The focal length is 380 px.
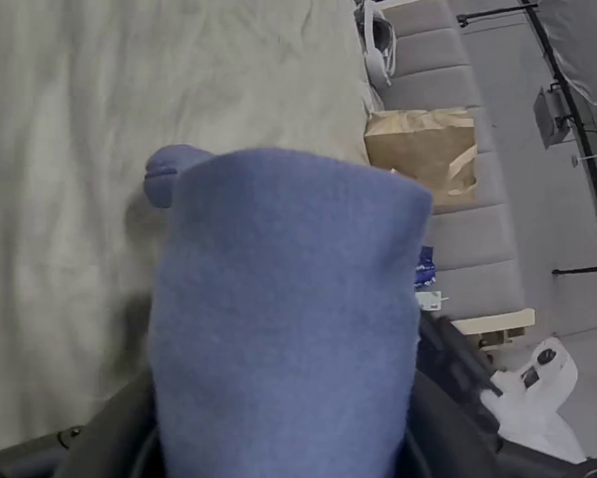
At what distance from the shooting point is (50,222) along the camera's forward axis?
11.0cm

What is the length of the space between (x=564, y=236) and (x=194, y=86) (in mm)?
6803

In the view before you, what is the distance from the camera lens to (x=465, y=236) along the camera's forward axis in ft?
3.347

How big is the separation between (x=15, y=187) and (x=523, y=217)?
6755mm

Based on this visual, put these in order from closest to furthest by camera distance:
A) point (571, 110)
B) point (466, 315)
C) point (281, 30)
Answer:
point (281, 30) < point (466, 315) < point (571, 110)

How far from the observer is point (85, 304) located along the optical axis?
4.80 inches

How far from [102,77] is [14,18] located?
0.156 ft

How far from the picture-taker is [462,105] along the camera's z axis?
1054 millimetres

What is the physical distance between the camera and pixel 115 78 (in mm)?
139

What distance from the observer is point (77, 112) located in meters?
0.121

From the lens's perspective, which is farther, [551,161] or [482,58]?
[482,58]

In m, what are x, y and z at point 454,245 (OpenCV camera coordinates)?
(0.447, 0.029, 1.028)

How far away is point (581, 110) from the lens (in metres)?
4.892

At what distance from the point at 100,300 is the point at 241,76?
0.644 ft

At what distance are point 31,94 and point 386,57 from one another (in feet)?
3.761

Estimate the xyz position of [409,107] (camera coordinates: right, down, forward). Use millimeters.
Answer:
(357, -410, 1110)

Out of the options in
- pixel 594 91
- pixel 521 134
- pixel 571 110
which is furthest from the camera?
pixel 521 134

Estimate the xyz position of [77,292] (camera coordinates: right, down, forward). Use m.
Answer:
(-0.078, 0.021, 0.119)

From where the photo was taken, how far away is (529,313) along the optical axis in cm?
88.1

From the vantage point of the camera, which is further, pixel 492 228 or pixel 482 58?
pixel 482 58

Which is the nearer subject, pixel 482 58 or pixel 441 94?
pixel 441 94

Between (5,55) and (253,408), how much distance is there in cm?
12.7

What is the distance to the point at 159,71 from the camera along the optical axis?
0.168 meters
